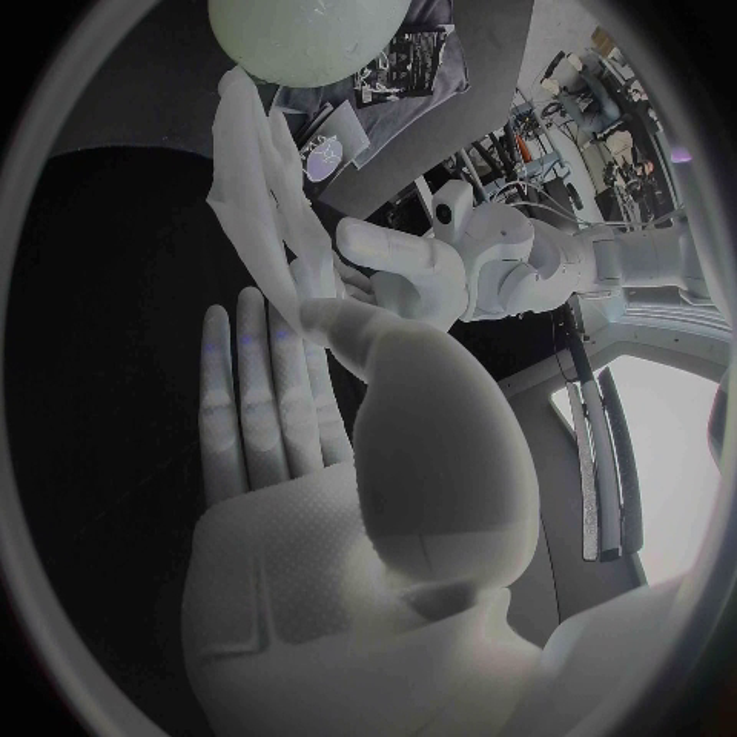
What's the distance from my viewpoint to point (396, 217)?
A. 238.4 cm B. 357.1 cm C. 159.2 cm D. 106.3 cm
A. 238.4 cm
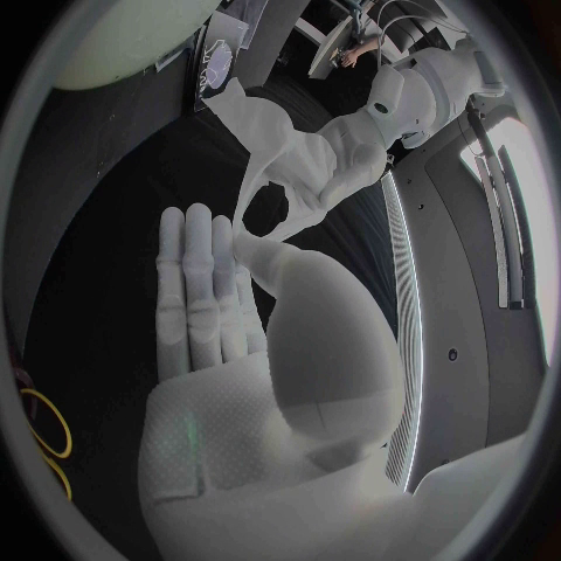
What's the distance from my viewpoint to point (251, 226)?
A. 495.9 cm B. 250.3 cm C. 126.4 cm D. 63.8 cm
D. 63.8 cm
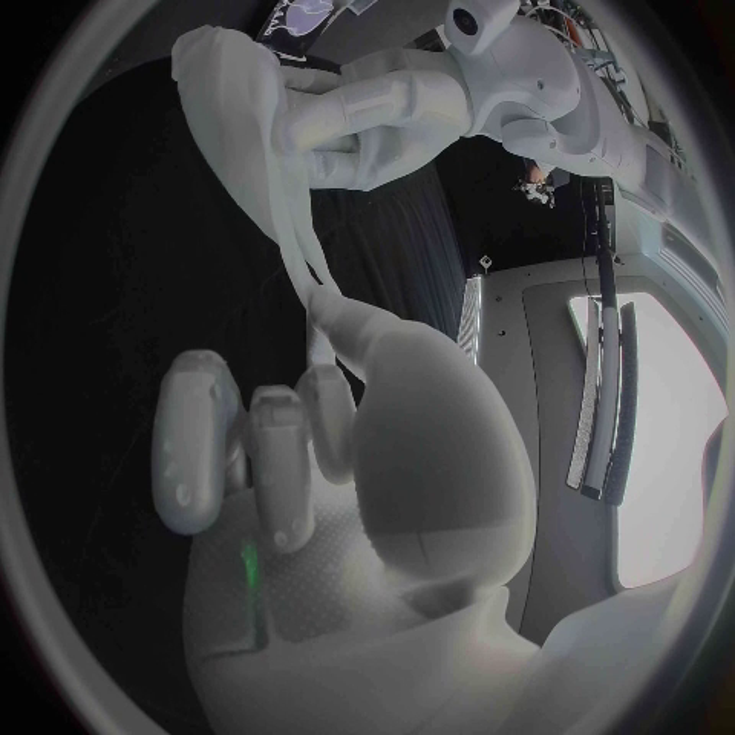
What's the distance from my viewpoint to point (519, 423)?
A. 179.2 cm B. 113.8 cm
B. 113.8 cm
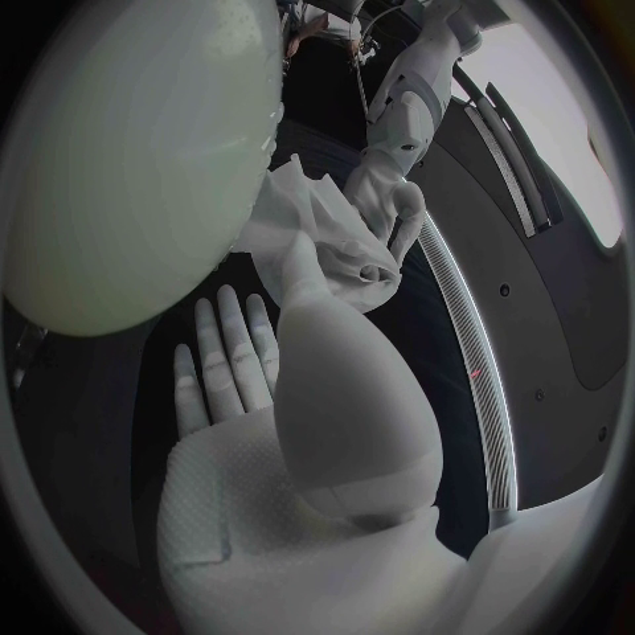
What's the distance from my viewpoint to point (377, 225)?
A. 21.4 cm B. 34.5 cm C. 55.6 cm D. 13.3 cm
A. 21.4 cm
